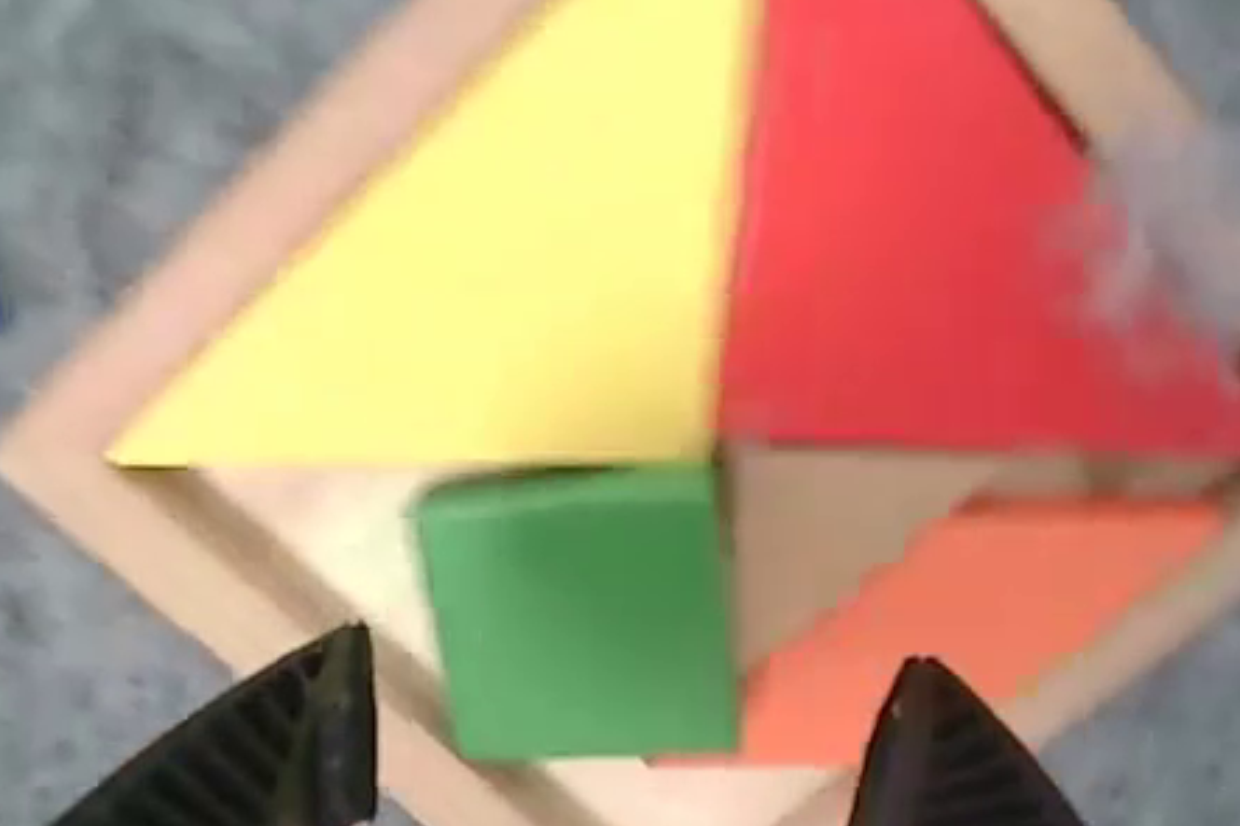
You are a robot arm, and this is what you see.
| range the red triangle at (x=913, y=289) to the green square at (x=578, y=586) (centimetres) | 5.1 |
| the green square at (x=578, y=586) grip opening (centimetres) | 3.4 |
